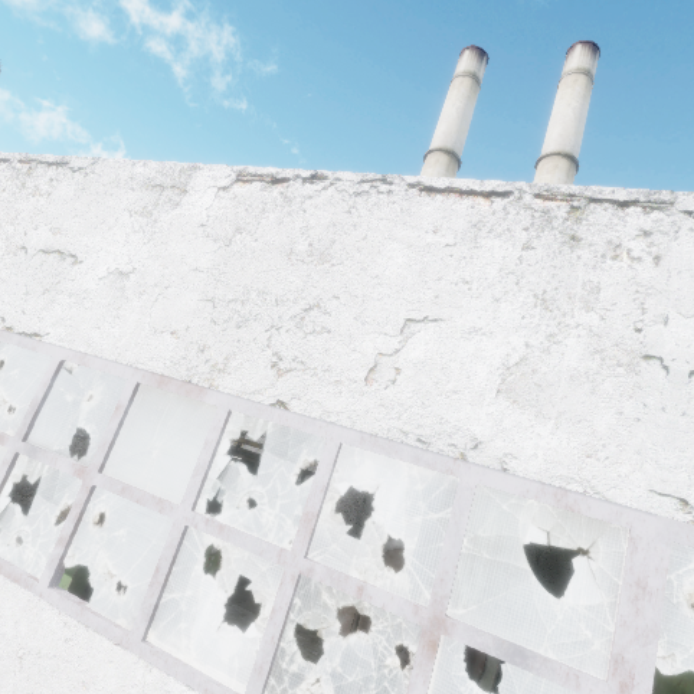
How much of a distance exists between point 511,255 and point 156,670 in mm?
4970

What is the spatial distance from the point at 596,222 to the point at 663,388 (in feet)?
5.29

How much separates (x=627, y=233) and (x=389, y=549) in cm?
830

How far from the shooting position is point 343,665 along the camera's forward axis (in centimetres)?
914

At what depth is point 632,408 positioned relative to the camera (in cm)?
353

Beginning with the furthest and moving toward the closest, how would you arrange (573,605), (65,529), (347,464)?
(347,464) → (573,605) → (65,529)

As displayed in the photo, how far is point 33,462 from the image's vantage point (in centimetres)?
1698

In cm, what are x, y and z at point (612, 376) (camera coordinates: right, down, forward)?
(219, 24, 366)

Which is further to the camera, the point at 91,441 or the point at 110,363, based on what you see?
the point at 91,441

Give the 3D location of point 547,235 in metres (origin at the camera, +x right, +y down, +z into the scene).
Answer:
(1.91, -1.06, 4.25)

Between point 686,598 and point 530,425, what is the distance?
762 inches

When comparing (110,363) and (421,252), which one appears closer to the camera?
(421,252)

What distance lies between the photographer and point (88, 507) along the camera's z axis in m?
5.18

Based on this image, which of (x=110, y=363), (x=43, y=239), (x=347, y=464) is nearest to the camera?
(x=110, y=363)

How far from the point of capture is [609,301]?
3857 millimetres

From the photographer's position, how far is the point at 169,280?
18.8 ft

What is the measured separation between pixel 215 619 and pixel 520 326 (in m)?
11.9

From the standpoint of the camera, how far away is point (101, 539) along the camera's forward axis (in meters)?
11.5

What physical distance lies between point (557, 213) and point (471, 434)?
2.26 meters

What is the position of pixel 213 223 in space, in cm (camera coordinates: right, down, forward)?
(-163, -152, 580)

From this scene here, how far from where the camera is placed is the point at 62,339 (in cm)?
604

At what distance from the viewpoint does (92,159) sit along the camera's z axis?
23.3ft

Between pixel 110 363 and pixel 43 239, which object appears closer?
pixel 110 363
